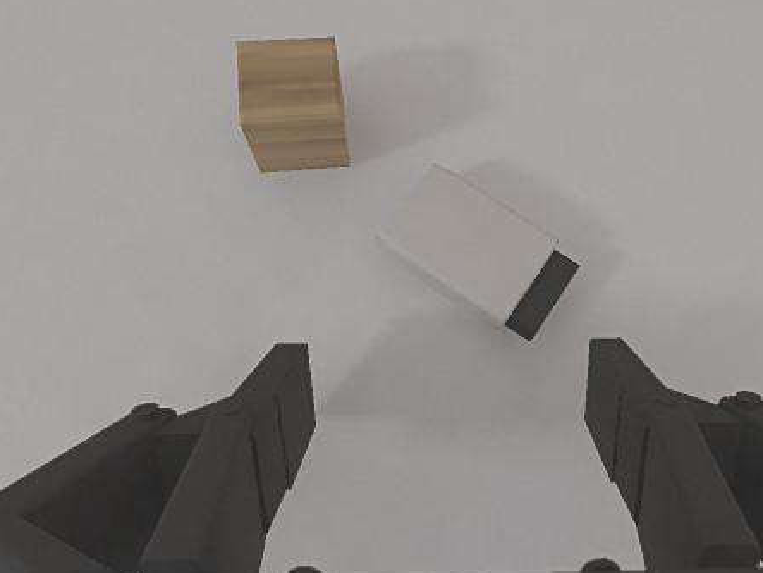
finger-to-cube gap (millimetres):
82
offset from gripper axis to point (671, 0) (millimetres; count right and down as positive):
80, -99
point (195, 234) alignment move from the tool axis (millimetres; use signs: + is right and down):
-71, -30
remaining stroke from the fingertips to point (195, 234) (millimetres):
34
